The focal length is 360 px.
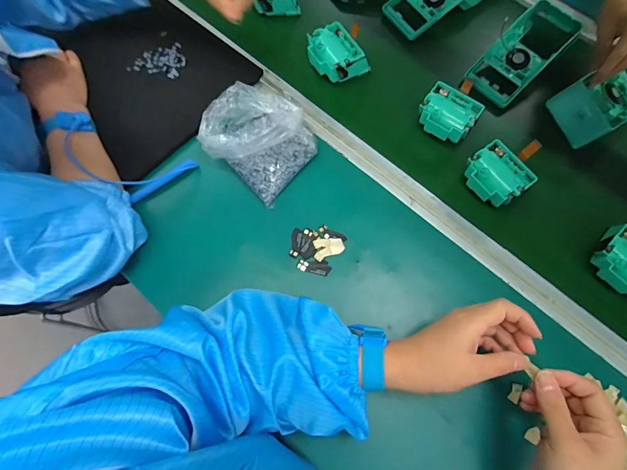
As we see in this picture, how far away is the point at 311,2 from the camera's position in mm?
610

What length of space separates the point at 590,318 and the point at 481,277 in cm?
13.8

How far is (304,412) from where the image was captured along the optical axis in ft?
1.09

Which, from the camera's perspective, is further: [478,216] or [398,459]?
[478,216]

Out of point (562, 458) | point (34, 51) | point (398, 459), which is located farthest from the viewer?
point (34, 51)

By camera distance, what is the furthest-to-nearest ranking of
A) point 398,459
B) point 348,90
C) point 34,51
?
point 348,90 → point 34,51 → point 398,459

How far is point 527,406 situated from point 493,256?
0.17 metres

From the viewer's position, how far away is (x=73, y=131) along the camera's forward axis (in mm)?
448

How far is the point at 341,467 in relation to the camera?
38.6 cm

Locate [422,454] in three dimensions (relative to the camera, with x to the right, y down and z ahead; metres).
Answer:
(0.118, 0.236, 0.382)

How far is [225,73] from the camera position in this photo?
53.5 centimetres

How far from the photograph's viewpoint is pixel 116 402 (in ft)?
0.75

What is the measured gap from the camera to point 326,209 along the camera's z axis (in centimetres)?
46.5

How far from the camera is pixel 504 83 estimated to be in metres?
0.53

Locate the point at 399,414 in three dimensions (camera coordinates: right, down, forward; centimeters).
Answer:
(9.6, 19.9, 39.6)

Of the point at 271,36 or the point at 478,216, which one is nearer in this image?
the point at 478,216

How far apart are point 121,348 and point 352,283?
0.803 ft

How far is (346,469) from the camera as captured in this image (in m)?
0.39

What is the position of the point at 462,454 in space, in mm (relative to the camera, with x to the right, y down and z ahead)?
(158, 232, 374)

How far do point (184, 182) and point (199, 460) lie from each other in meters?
0.35

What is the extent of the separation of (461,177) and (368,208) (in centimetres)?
13.9

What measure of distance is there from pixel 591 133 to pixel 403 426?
0.44m

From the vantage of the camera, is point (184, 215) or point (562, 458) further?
point (184, 215)
